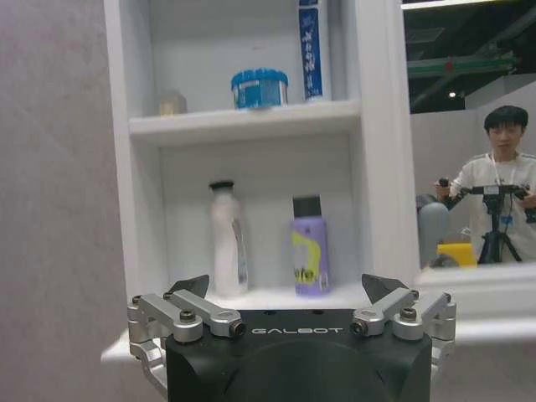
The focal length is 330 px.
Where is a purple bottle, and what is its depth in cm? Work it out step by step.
Position in the image: (310, 234)
Endpoints: (306, 196), (312, 294)
Span in pixels = √((312 - 306)² + (294 - 196)²) = 98 px
Physical span ≈ 12.2 cm
Distance from the camera = focal length × physical span / span in pixels = 330 × 12.2 / 98 = 41.1 cm
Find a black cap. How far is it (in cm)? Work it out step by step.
Position in the image: (306, 205)
Endpoints: (293, 208), (320, 205)
Span in pixels = √((320 - 293)² + (208 - 205)²) = 27 px
Physical span ≈ 3.3 cm
Distance from the camera = focal length × physical span / span in pixels = 330 × 3.3 / 27 = 40.3 cm
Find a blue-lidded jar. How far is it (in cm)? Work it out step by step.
Position in the image: (261, 87)
Endpoints: (232, 89), (286, 86)
Span in pixels = √((286 - 232)² + (89 - 86)²) = 54 px
Physical span ≈ 6.5 cm
Distance from the camera = focal length × physical span / span in pixels = 330 × 6.5 / 54 = 39.7 cm
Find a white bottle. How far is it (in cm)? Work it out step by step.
Position in the image: (226, 213)
Endpoints: (225, 181), (231, 296)
Span in pixels = √((231 - 225)² + (296 - 181)²) = 115 px
Physical span ≈ 15.2 cm
Distance from the camera = focal length × physical span / span in pixels = 330 × 15.2 / 115 = 43.6 cm
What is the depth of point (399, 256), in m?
0.36
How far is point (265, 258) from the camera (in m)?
0.48
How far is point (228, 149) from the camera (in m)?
0.48
